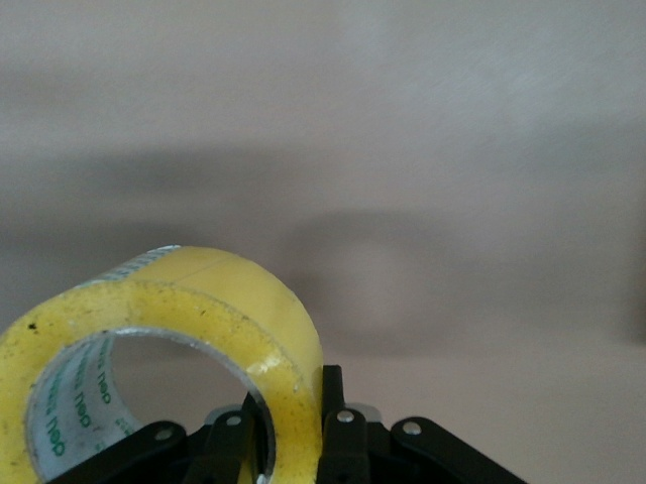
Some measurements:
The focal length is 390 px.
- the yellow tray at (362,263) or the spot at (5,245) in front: Yellow tray not found.
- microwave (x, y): Microwave not visible.
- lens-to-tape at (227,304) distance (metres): 0.11
